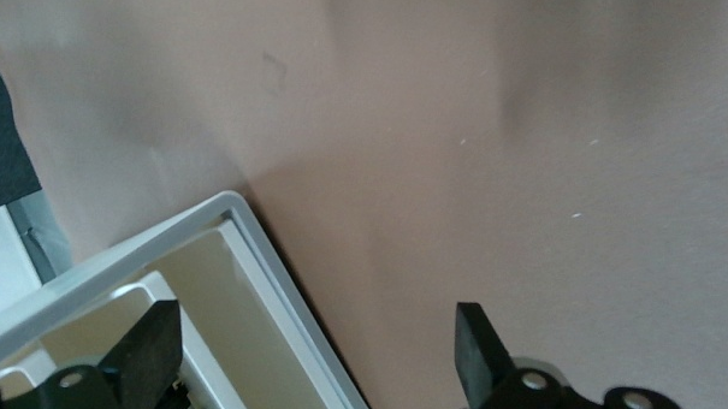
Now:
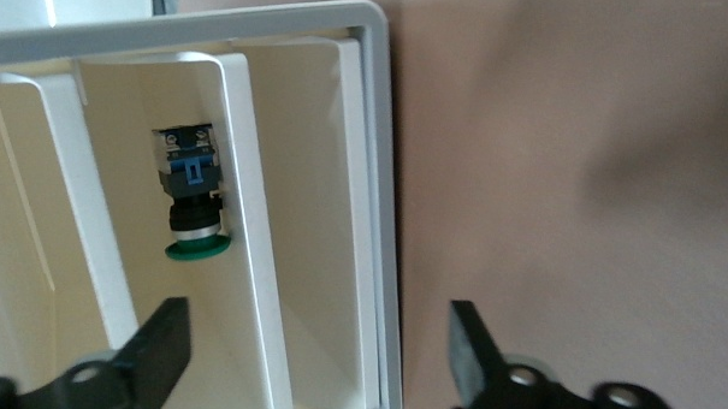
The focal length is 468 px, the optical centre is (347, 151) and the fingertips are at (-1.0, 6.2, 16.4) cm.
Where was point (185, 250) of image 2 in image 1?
out of view
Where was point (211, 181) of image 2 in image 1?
[170, 374]
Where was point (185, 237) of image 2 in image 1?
out of view
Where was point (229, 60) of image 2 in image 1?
[148, 279]
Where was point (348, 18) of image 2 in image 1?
[217, 208]
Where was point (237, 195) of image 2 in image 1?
[197, 375]
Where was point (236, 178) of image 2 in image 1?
[189, 359]
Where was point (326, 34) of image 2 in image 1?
[207, 226]
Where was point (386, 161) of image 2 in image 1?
[290, 287]
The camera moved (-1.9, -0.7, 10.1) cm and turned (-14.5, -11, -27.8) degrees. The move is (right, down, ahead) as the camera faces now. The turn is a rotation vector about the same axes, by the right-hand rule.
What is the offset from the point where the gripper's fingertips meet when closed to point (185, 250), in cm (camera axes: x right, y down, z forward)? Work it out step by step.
Same point in image 1: out of view, so can't triangulate
Estimated depth ≈ 27.9 cm
Right of the camera = (x − centre x) × depth / focal length = (185 − 347) × 27.9 / 468 = -9.7 cm
Down from the camera = (y − centre y) × depth / focal length = (250 − 151) × 27.9 / 468 = 5.9 cm
From the fingertips = (right, down, depth) − fingertips = (-9.7, 5.9, 27.9) − (-1.0, 6.2, 16.4) = (-8.7, -0.3, 11.5) cm
If I closed now, would that point be between the fingertips? no
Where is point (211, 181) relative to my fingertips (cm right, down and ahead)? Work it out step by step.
Same point in image 1: (170, 374)
Lens distortion: small
With the camera's turn undone = (170, 374) rotated by (14.5, 11, 27.8) degrees = (225, 164)
Parallax in y = 164 − 181 = -17 px
Pixels from centre = 164 − 151 = 13 px
Depth = (focal length × move down − pixels from centre × move ahead) / parallax = (468 × (-0.7) − 13 × 10.1) / (-17) = (-327.6 − 131.3) / (-17) = -458.9 / (-17) = 27.0 cm
Right of the camera = (x − centre x) × depth / focal length = (211 − 347) × 27.0 / 468 = -7.8 cm
Down from the camera = (y − centre y) × depth / focal length = (181 − 151) × 27.0 / 468 = 1.7 cm
From the fingertips = (right, down, depth) − fingertips = (-7.8, 1.7, 27.0) − (-1.0, 6.2, 16.4) = (-6.8, -4.5, 10.6) cm
If I closed now, would that point be between the fingertips? no
